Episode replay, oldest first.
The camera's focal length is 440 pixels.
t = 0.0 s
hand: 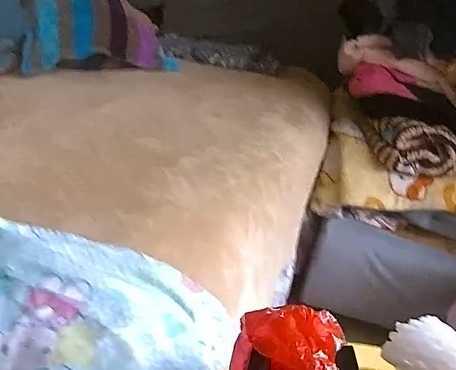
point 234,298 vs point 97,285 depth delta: 13cm
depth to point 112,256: 39cm
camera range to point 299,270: 99cm
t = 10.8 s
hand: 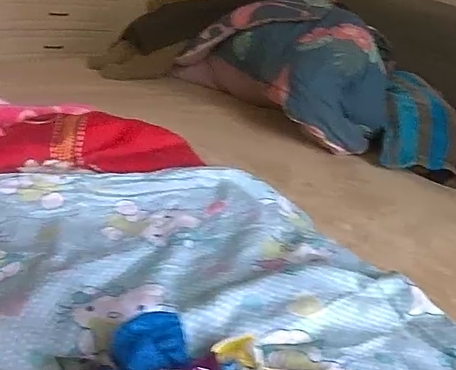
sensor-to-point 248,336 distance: 35cm
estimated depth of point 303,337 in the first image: 11cm
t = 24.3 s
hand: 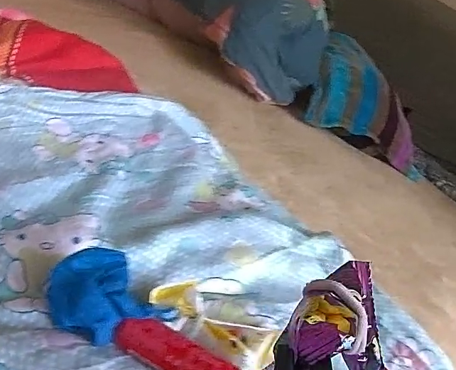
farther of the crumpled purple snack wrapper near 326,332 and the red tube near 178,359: the red tube
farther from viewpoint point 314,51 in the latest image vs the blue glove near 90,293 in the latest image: point 314,51 in the latest image
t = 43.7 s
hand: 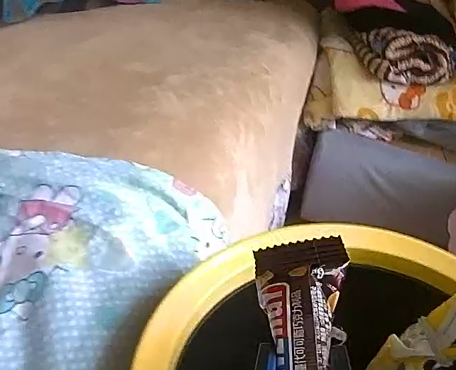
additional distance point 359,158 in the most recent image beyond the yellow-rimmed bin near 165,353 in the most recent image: 69cm
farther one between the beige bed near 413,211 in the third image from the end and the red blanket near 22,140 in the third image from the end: the beige bed
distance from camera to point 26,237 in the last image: 29cm
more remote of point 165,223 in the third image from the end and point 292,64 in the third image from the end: point 292,64 in the third image from the end
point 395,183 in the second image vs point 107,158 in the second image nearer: point 107,158 in the second image
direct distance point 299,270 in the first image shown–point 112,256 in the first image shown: 67cm
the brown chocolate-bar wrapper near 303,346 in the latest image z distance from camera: 11cm
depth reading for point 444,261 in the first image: 86cm
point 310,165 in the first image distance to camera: 85cm
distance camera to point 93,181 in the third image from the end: 56cm
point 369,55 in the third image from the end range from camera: 108cm
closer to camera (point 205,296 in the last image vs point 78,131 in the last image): point 205,296 in the last image
